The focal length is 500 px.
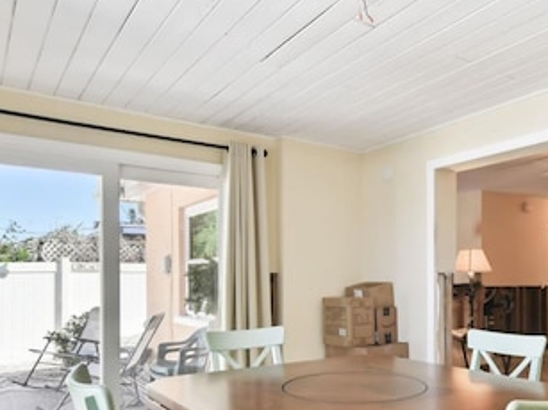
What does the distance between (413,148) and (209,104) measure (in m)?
1.64

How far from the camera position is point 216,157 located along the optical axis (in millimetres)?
4088

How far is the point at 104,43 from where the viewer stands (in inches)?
108

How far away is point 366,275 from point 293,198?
3.14 ft

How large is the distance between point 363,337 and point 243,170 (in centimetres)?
161

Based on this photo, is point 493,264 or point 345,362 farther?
point 493,264

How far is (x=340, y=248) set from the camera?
4.37 metres

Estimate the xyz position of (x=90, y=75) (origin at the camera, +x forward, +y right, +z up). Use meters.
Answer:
(3.20, -1.02, 0.72)

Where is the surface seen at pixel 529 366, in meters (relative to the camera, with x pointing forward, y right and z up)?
(2.20, 1.25, -0.79)

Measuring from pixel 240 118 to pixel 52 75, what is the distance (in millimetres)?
1189

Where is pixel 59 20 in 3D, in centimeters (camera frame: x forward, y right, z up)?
(253, -92, 80)

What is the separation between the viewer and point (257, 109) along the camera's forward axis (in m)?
3.61

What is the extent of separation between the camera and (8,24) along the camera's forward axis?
2.60 metres

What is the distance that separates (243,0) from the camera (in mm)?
2239

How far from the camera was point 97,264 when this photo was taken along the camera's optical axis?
3.64m

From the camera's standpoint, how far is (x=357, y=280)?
4.40 meters

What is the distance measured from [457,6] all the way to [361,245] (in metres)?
2.61

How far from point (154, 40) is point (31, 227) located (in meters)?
1.61

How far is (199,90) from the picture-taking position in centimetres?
332

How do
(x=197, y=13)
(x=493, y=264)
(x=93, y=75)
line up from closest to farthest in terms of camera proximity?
(x=197, y=13), (x=93, y=75), (x=493, y=264)

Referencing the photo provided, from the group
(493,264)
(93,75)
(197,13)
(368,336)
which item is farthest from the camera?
(493,264)

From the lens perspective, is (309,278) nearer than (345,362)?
No

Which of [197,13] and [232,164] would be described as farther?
[232,164]
